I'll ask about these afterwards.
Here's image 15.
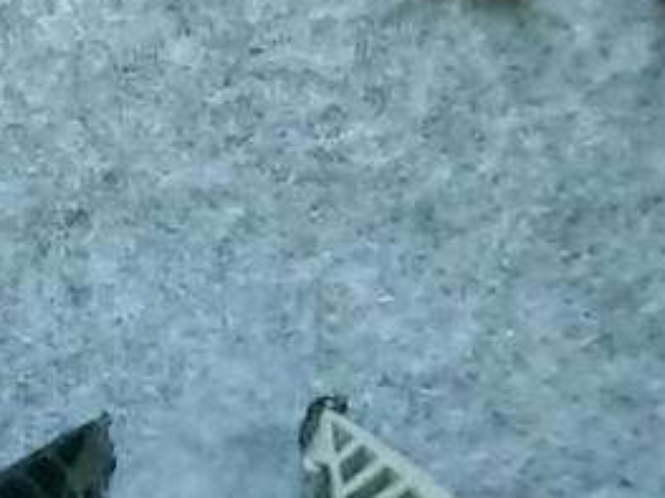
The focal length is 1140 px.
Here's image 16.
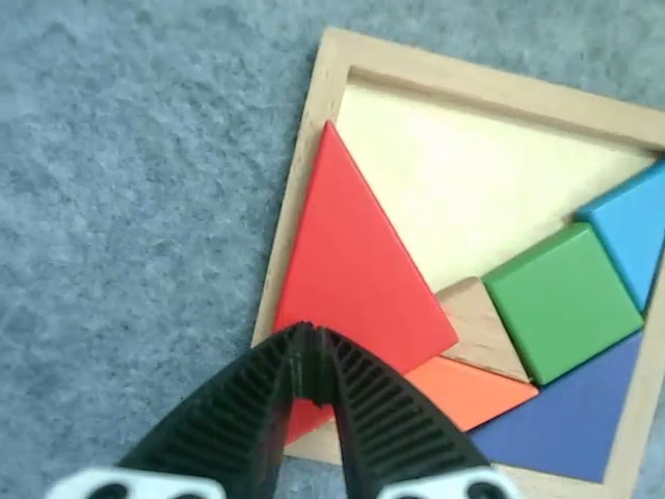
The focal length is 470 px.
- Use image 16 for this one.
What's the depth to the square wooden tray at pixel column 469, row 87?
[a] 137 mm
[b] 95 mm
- a
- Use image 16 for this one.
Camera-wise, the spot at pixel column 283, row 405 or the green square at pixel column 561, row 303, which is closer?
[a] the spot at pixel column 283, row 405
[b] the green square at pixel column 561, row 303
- a
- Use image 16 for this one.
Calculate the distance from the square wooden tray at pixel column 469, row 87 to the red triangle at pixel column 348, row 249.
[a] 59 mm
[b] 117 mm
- a
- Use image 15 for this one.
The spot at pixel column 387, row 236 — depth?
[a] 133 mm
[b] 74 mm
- a
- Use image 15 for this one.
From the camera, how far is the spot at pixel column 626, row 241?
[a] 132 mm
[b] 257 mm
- a
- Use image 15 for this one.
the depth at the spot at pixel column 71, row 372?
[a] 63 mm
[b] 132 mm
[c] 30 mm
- b
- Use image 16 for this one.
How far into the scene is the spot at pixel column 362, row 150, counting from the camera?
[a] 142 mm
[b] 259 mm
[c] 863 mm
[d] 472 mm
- a
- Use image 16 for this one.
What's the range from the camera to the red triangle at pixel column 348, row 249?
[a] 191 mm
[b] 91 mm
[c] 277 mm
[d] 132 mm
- d
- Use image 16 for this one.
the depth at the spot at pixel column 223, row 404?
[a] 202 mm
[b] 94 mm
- b
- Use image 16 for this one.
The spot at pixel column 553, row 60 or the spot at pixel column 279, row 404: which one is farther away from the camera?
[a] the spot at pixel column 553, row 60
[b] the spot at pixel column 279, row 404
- a
